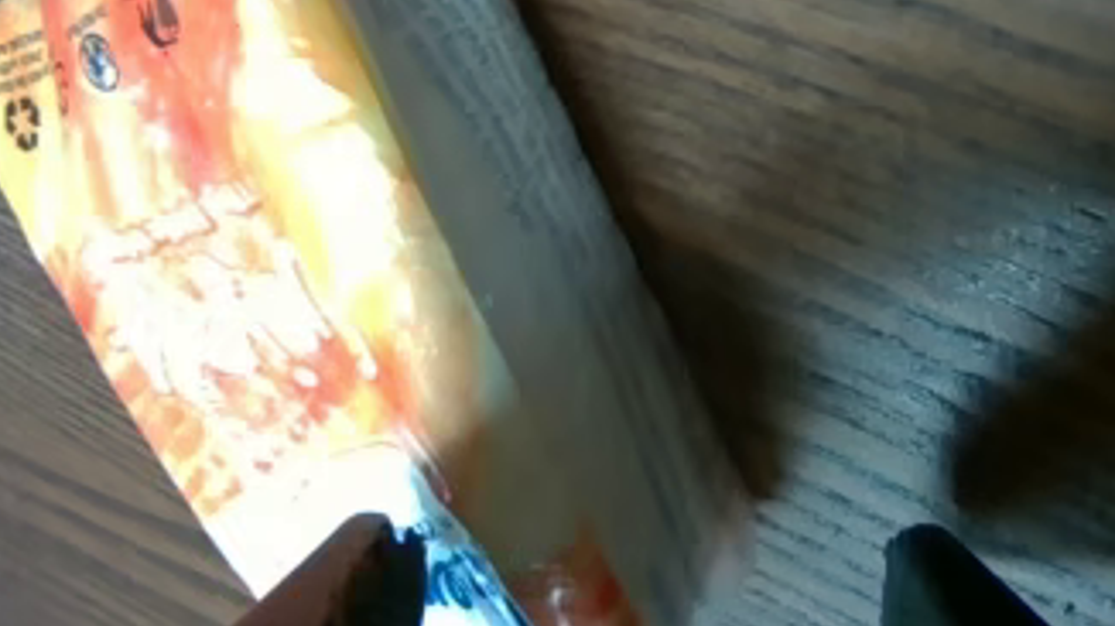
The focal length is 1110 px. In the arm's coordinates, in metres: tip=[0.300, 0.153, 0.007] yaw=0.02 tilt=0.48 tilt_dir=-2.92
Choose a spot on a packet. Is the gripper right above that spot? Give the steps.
Packet: pixel (254, 100)
Where the gripper would land: (671, 577)
Error right in the image ≈ -0.028 m
Error up in the image ≈ 0.044 m
Image right, in the arm's axes = (cos(yaw), sin(yaw)) = (cos(0.02), sin(0.02)) = (1.000, 0.020)
Image up, in the arm's axes = (-sin(yaw), cos(yaw)) = (-0.020, 1.000)
Move = error right × image right + error up × image up = -0.028 × (1.000, 0.020) + 0.044 × (-0.020, 1.000) = (-0.029, 0.043) m
Target = tip + move = (0.300, 0.153) + (-0.029, 0.043) = (0.271, 0.196) m
Length of the move = √((-0.029)² + 0.043²) = 0.052 m
Lined up (within 0.02 m)? 0.052 ≥ 0.02, so no
